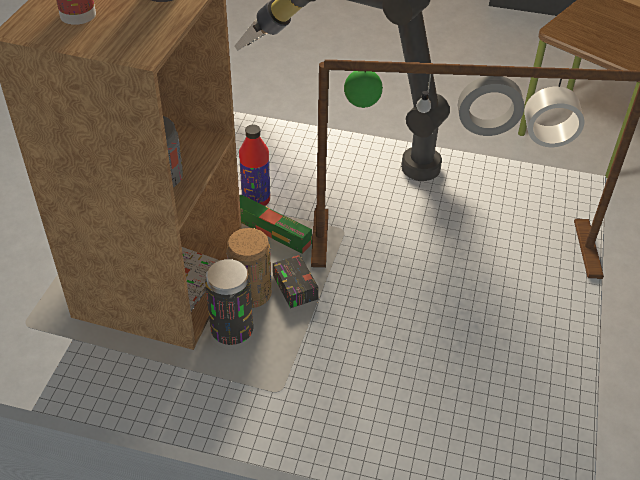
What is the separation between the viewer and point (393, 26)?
3915 millimetres

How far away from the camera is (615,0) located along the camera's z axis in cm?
321.5

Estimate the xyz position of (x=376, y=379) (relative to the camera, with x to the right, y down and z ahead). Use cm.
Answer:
(9.9, 24.5, 150.4)

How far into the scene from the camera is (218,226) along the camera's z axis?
1.664m

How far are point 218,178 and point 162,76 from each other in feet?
0.731

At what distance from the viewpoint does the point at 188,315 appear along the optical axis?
57.89 inches

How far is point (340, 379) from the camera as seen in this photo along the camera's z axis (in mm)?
1502

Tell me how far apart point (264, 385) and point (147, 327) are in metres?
0.238

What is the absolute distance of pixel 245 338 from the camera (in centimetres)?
154.6

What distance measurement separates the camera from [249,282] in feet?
4.842

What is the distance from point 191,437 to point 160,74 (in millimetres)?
608

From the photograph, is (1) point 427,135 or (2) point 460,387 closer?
(2) point 460,387

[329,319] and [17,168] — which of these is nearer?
[329,319]

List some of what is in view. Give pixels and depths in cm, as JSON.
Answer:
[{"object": "bottle", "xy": [254, 166], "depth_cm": 172.0}]

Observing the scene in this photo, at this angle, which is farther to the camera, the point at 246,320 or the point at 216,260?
the point at 216,260

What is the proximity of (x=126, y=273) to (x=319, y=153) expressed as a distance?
1.347ft

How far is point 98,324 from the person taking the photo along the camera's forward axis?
157.5 cm

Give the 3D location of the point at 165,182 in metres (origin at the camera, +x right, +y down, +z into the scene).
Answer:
(-0.226, -0.084, 1.253)
